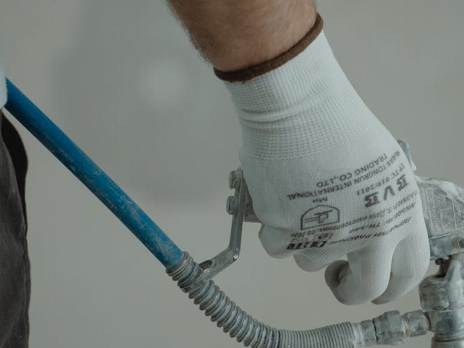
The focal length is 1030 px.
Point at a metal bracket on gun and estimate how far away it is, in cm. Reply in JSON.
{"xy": [236, 227], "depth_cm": 78.6}
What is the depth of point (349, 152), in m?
0.744
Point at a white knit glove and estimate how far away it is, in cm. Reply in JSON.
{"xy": [330, 179], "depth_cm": 74.2}
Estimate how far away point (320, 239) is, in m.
0.771
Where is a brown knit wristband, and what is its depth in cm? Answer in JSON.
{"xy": [275, 61], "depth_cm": 70.7}
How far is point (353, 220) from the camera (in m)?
0.757
